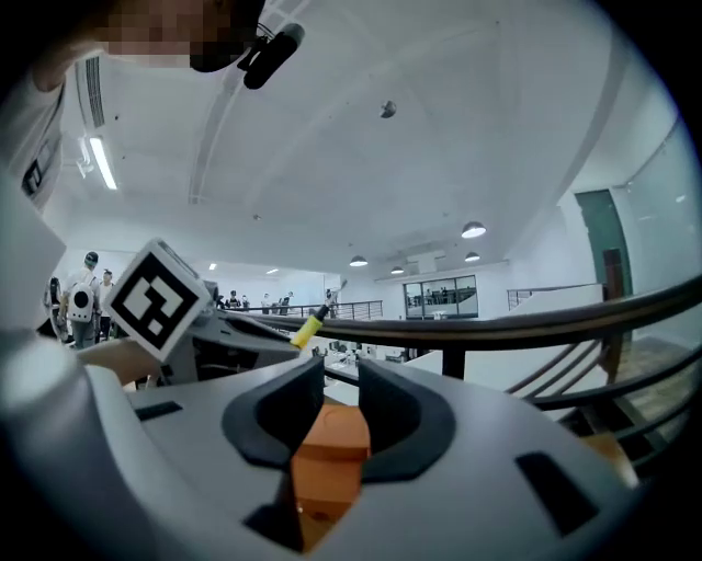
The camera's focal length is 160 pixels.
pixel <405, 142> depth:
2.10 metres
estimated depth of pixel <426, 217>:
4.12 metres
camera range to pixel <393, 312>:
6.46 metres
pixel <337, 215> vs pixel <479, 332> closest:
Pixel <479, 332>
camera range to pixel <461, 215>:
3.86 metres
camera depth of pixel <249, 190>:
2.97 metres
